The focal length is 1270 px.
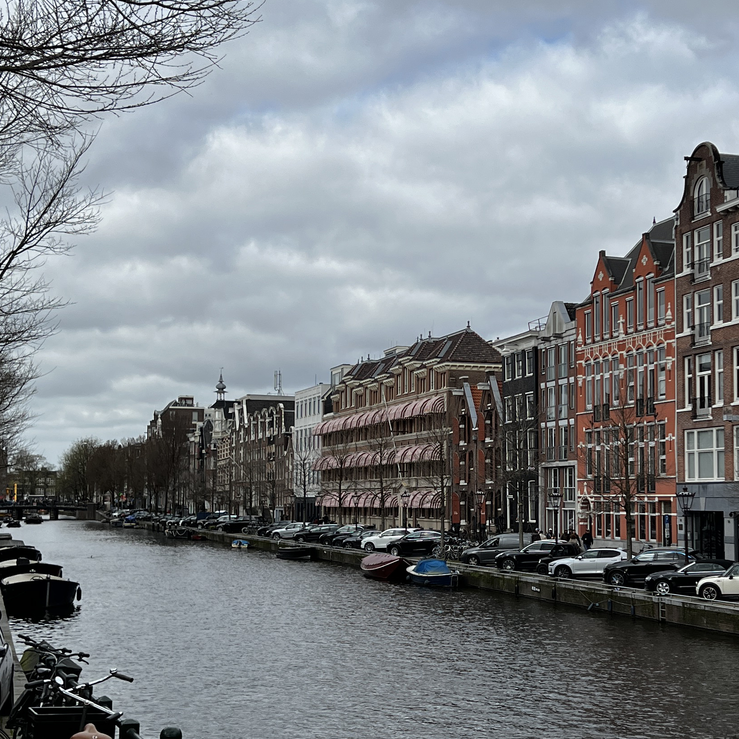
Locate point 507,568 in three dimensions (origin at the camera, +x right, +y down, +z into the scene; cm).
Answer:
(710, 1019, 6445)

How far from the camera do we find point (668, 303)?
70890mm

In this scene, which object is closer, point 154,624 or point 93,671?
point 93,671

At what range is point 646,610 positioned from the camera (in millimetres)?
46277

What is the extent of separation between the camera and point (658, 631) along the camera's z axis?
42787 mm

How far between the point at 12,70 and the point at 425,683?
81.9ft

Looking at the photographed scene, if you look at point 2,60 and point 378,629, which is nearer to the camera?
point 2,60

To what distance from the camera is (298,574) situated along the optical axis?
241 ft

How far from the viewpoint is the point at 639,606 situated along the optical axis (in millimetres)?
46754

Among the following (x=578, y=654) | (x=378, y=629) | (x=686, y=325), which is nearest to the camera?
(x=578, y=654)

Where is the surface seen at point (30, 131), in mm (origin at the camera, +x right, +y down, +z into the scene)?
(-3788, -2662, 14377)

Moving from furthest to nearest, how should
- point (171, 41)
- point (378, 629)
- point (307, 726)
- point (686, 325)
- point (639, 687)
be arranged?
1. point (686, 325)
2. point (378, 629)
3. point (639, 687)
4. point (307, 726)
5. point (171, 41)

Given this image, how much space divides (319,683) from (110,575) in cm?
4588

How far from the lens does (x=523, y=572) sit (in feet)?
202

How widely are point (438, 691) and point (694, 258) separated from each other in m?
42.8

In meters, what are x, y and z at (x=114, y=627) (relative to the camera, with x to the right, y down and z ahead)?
(-9.14, 9.28, 45.62)

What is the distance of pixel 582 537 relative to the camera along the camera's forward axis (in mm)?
75060

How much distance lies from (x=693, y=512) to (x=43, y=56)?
59587 mm

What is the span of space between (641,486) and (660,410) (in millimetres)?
4761

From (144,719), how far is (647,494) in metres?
48.5

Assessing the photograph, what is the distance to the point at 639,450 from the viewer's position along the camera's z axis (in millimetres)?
72258

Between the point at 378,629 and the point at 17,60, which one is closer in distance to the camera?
the point at 17,60

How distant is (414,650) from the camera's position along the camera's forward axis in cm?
3833
